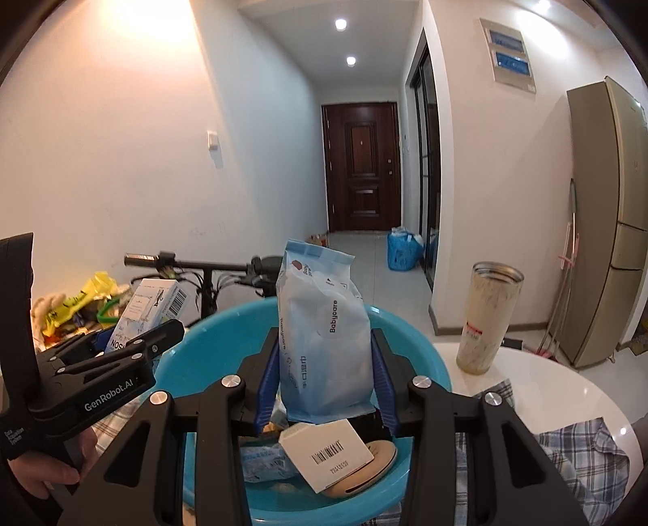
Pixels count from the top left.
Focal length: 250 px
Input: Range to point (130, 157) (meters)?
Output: 0.63
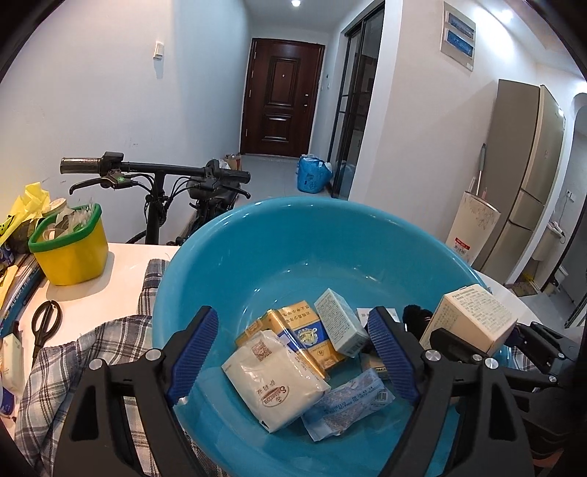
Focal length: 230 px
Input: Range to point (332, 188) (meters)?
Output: 2.60
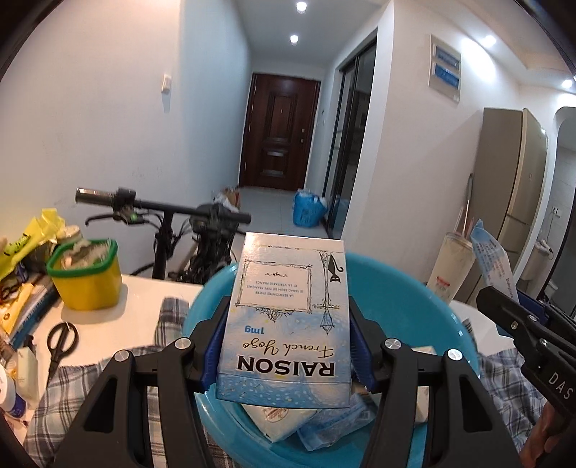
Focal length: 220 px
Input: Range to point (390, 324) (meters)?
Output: 0.31
